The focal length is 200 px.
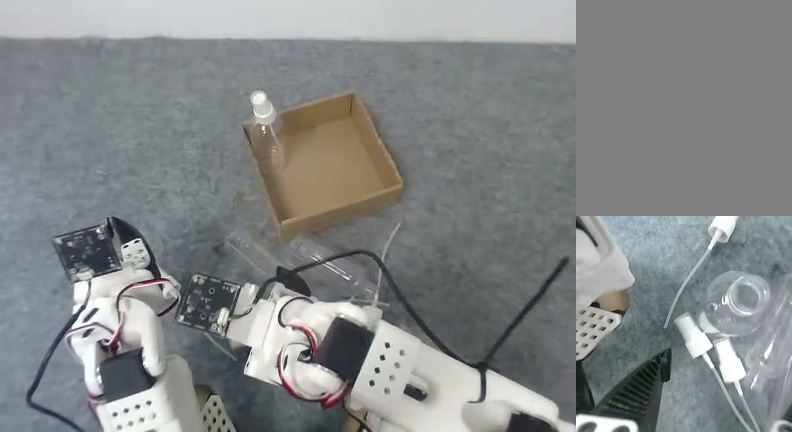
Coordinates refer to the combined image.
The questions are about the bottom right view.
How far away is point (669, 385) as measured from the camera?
204mm

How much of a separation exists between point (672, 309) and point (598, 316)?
0.222 feet

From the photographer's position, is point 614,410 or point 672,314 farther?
point 672,314

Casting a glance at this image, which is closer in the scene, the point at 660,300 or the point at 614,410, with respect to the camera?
the point at 614,410

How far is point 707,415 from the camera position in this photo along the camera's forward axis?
207 millimetres

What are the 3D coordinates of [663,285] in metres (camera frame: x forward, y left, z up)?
(0.206, 0.021, 0.039)

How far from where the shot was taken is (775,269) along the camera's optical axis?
212 millimetres

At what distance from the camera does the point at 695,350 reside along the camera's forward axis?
0.191 metres

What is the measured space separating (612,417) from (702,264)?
0.168 m

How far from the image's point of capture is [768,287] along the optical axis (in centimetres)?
20.7

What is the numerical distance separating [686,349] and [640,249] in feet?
0.361

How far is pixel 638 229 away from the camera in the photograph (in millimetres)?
206

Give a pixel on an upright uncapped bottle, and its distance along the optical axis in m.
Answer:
[742, 302], 0.202 m

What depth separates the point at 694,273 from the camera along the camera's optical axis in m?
0.208

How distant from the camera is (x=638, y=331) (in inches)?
8.04

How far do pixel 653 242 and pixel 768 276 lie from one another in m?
0.124

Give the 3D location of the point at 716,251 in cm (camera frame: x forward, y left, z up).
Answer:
(20.9, -3.4, 7.5)
